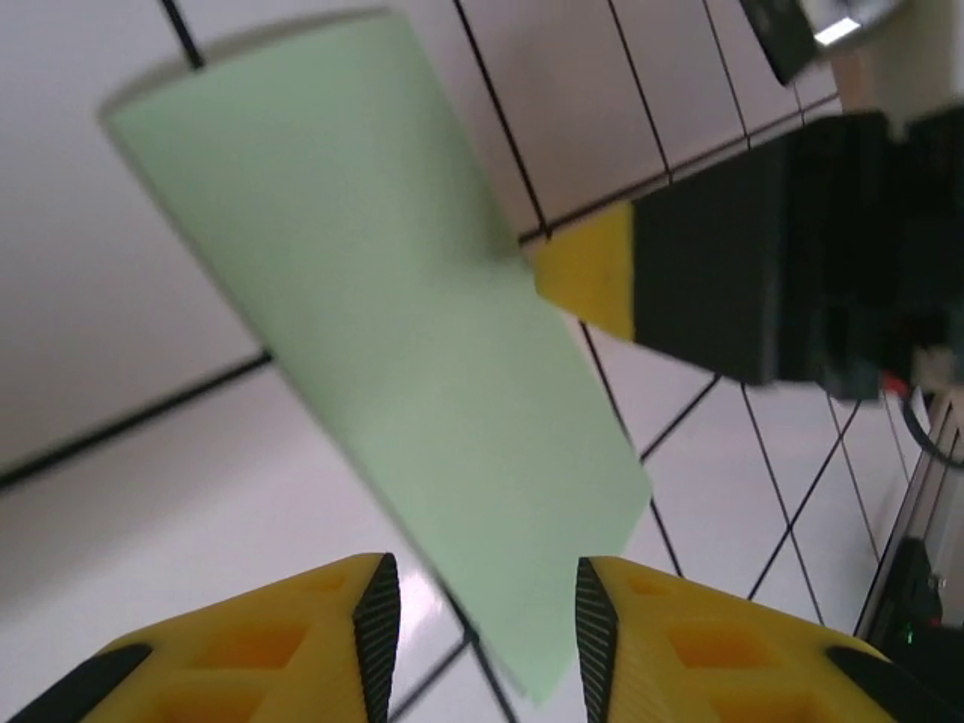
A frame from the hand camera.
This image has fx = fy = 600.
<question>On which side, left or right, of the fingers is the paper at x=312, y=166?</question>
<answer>left</answer>
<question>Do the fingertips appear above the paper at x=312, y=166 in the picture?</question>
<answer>no</answer>
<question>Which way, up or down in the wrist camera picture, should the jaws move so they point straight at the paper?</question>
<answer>up</answer>
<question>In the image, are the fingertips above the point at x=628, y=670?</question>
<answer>yes</answer>
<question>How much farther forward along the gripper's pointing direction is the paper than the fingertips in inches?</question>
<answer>3.9 inches</answer>
